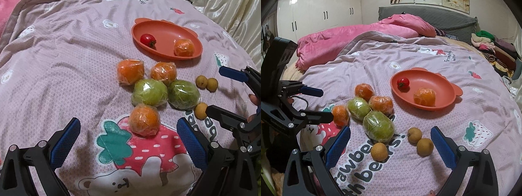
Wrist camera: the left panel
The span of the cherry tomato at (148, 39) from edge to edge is 0.032 m.
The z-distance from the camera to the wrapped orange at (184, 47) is 0.199 m.
